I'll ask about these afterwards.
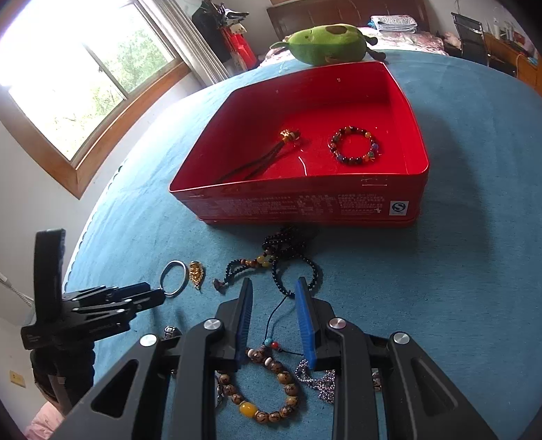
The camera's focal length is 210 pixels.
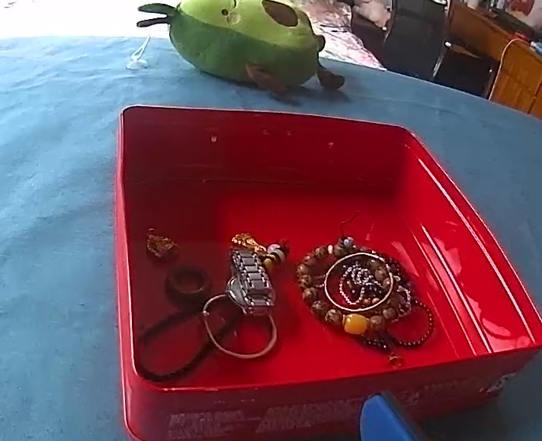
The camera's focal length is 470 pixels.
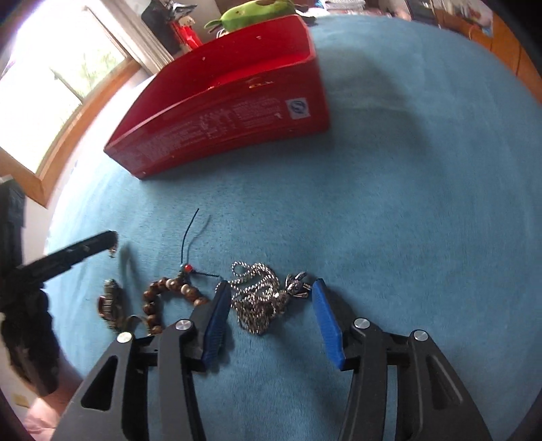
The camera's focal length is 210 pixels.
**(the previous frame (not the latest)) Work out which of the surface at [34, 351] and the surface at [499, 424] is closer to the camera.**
the surface at [34, 351]

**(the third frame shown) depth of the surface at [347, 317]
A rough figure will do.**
8 cm

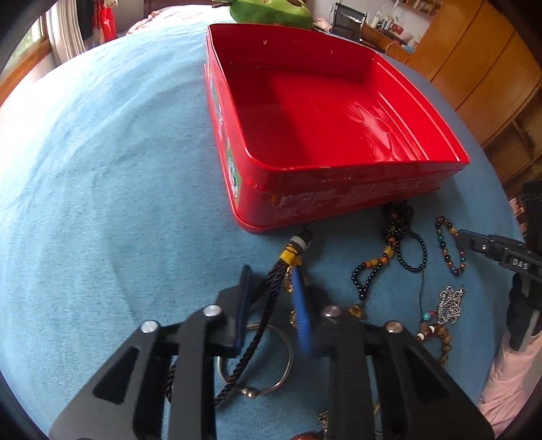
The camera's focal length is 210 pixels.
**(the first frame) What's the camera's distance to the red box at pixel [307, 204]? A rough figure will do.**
17 cm

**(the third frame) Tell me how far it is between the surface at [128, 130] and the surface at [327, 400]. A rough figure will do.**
35 cm

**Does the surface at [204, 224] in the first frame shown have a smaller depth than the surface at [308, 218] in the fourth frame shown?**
nope

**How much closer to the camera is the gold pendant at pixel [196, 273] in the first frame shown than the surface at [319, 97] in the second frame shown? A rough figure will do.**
34 cm

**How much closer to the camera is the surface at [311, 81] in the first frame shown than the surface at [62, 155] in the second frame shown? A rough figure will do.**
10 cm

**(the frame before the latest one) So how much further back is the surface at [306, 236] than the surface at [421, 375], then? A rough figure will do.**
9 cm

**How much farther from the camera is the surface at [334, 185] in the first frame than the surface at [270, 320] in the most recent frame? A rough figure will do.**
3 cm

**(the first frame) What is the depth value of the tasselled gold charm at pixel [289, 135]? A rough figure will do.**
26 cm

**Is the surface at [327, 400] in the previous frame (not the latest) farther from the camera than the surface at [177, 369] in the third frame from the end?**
nope

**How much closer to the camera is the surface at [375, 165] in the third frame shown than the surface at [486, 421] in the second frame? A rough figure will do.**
14 cm

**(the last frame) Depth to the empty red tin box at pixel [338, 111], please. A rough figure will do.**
20 cm

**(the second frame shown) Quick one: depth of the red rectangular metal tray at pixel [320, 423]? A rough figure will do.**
22 cm

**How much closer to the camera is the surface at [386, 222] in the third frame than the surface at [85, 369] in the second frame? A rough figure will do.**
11 cm

